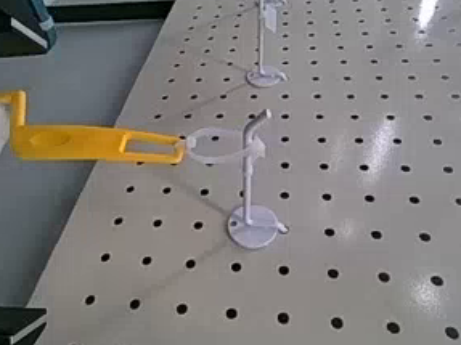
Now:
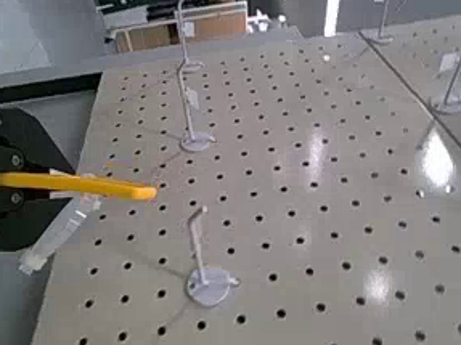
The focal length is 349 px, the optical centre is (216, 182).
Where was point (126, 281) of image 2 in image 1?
[161, 206]
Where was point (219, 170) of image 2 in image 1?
[285, 110]
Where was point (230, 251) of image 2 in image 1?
[284, 195]
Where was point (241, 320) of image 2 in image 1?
[284, 271]
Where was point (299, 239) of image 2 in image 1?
[369, 197]
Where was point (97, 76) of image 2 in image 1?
[169, 3]
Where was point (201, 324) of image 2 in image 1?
[236, 266]
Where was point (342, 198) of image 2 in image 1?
[432, 161]
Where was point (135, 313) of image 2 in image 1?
[165, 240]
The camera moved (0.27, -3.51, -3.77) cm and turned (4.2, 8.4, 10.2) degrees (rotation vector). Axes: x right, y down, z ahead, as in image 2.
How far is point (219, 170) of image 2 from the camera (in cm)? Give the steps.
In image 1: (285, 110)
Lens distortion: small
Corrected for the turn = (285, 110) rotated by (-4.2, -8.4, -10.2) degrees = (222, 131)
Shift in y = 131 − 170 = -39 px
Pixels from centre = 131 − 182 = -51 px
Depth = (focal length × move down − pixels from centre × move ahead) ÷ shift = (349 × (-3.51) − (-51) × (-3.77)) ÷ (-39) = (-1224.99 − 192.27) ÷ (-39) = -1417.26 ÷ (-39) = 36.3 cm
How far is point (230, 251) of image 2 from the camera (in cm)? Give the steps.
In image 1: (284, 195)
Lens distortion: small
Corrected for the turn = (284, 195) rotated by (-4.2, -8.4, -10.2) degrees = (236, 213)
Shift in y = 213 − 251 = -38 px
Pixels from centre = 213 − 182 = 31 px
Depth = (focal length × move down − pixels from centre × move ahead) ÷ shift = (349 × (-3.51) − 31 × (-3.77)) ÷ (-38) = (-1224.99 − (-116.87)) ÷ (-38) = -1108.12 ÷ (-38) = 29.2 cm
